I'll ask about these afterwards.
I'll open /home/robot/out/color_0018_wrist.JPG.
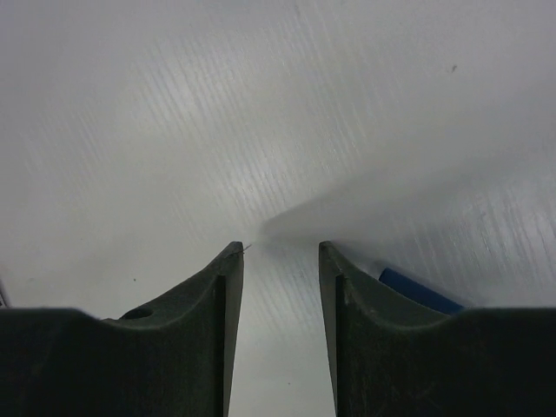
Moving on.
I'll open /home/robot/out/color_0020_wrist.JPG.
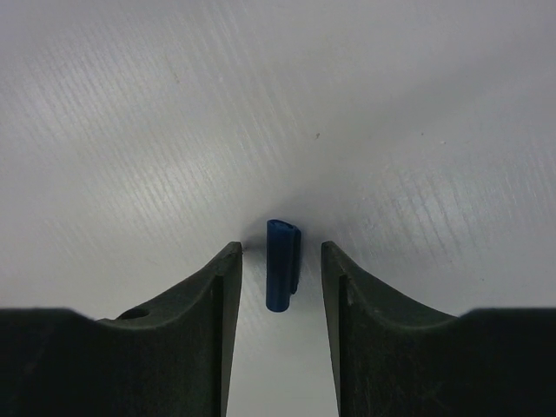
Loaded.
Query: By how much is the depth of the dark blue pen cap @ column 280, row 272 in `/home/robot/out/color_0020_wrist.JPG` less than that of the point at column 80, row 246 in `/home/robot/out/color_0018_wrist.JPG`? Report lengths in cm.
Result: 5.3
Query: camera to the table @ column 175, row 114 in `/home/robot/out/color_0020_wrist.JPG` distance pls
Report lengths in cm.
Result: 13.9
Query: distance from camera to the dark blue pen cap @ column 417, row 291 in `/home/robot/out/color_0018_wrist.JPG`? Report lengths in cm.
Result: 13.8
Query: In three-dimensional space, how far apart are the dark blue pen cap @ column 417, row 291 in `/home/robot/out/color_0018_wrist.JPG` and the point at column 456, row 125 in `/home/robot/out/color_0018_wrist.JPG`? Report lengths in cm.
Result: 6.6
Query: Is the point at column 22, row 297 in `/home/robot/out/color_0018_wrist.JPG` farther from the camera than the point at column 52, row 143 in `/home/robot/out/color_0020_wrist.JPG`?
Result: yes
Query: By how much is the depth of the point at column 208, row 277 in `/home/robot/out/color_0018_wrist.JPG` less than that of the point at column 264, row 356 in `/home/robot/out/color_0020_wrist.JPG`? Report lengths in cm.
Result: 6.8
